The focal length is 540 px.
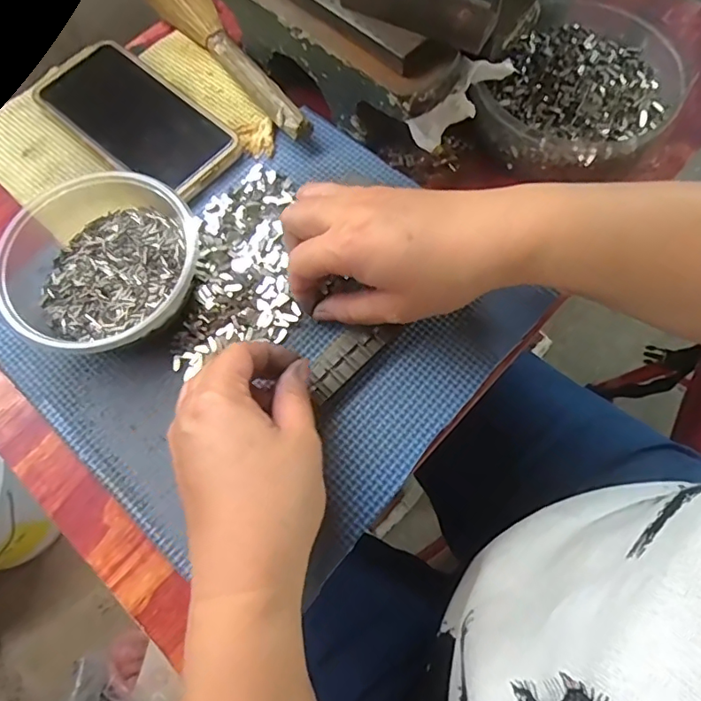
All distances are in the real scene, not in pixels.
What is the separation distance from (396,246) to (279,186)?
0.143 metres

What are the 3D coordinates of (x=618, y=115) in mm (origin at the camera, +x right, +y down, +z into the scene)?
(176, -154, 351)

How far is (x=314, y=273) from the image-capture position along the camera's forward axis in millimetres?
292

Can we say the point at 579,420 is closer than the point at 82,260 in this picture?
No

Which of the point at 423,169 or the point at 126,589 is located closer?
the point at 126,589

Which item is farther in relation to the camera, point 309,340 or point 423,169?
point 423,169

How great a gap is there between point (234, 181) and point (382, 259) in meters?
0.165

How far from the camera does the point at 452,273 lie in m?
0.267

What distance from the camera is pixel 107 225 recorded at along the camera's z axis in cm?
34.1

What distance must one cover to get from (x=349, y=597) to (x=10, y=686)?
2.620ft

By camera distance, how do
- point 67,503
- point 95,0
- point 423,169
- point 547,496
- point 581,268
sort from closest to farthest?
point 581,268
point 67,503
point 423,169
point 547,496
point 95,0

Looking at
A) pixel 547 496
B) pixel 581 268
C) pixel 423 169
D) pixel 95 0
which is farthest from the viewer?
pixel 95 0

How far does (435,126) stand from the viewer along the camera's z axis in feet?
1.178

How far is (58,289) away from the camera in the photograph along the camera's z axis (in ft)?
1.081

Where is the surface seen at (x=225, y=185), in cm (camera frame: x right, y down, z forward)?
(-8.8, -11.5, 37.4)

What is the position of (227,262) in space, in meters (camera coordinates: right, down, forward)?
(-0.078, -0.056, 0.340)

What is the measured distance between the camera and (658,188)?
0.271 metres

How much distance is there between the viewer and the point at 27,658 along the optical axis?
0.873 m

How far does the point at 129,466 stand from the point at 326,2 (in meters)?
0.303

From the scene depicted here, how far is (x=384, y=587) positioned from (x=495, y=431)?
160mm

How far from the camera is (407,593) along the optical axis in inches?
17.30

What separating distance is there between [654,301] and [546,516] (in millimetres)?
174

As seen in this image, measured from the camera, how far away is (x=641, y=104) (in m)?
0.358
